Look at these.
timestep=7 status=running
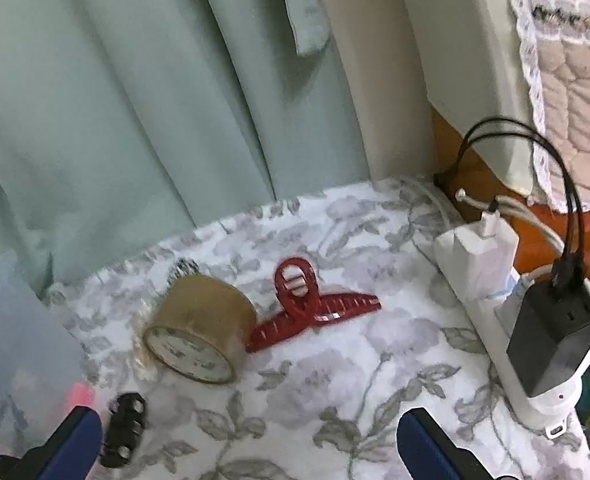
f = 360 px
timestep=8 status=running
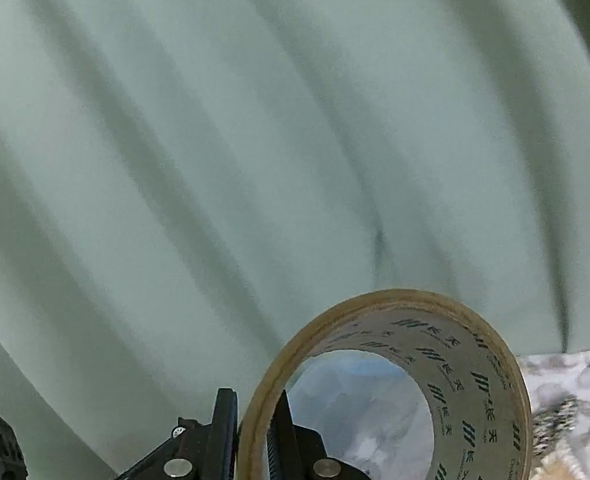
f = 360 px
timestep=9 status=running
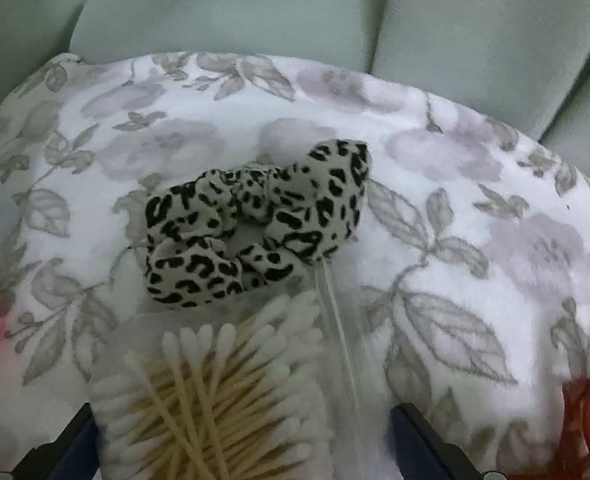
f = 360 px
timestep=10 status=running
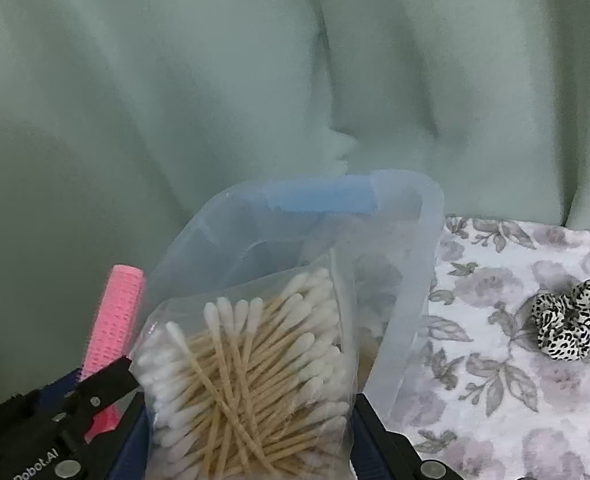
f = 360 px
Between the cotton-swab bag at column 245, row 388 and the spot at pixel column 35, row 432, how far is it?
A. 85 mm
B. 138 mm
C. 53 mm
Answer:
A. 85 mm
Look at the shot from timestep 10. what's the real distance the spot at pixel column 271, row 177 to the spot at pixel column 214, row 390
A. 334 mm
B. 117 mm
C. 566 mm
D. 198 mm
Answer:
A. 334 mm
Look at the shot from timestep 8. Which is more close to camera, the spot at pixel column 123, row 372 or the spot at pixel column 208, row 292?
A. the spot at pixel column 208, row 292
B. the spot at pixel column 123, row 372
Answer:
B. the spot at pixel column 123, row 372
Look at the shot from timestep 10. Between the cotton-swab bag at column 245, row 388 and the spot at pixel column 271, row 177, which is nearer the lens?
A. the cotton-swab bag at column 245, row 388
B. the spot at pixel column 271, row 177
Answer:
A. the cotton-swab bag at column 245, row 388
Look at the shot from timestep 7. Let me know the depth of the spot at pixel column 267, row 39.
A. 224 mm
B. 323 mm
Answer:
B. 323 mm
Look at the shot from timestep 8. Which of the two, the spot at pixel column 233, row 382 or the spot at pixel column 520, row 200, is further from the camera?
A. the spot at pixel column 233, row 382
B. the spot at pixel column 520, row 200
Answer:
A. the spot at pixel column 233, row 382
